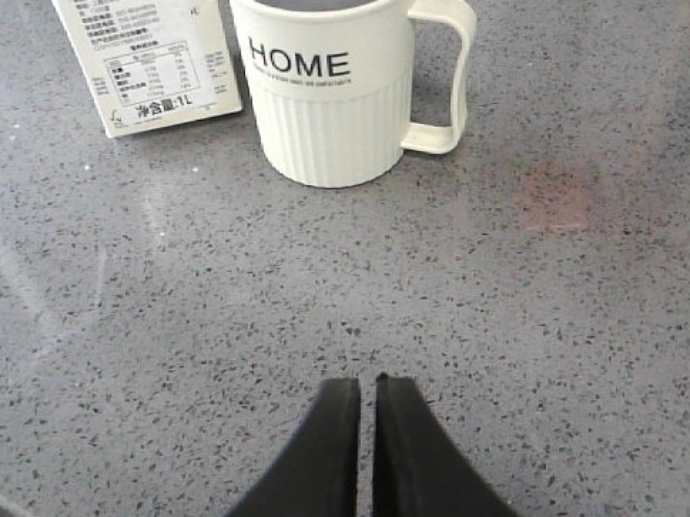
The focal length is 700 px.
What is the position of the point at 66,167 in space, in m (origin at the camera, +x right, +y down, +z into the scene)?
(-0.141, -0.046, 0.362)

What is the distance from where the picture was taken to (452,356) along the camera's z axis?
0.281m

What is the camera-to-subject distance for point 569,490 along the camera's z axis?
0.243 m

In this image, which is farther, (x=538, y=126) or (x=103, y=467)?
(x=538, y=126)

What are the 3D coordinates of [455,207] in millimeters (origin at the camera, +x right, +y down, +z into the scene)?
(53, -25, 336)

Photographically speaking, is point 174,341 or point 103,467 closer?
point 103,467

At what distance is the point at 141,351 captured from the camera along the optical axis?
0.289 metres

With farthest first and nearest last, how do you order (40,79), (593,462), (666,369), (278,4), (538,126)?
(40,79) > (538,126) > (278,4) > (666,369) > (593,462)

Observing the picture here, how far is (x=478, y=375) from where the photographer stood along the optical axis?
0.901 feet

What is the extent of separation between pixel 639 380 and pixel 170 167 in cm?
24.0

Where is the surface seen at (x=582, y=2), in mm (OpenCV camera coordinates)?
(152, -164, 448)

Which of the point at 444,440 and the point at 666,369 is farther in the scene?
the point at 666,369

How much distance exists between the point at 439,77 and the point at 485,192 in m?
0.098

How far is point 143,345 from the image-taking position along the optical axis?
11.47 inches

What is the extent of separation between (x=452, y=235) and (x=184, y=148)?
148 millimetres

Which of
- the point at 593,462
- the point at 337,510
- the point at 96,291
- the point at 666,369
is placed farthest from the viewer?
the point at 96,291

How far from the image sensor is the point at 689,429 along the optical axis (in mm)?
256

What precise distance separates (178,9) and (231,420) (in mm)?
184

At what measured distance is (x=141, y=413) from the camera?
10.67 inches

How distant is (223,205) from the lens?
0.342 metres

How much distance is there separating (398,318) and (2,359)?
0.162 meters

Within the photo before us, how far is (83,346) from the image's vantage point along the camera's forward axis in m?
0.292

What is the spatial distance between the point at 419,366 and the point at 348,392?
0.176 metres
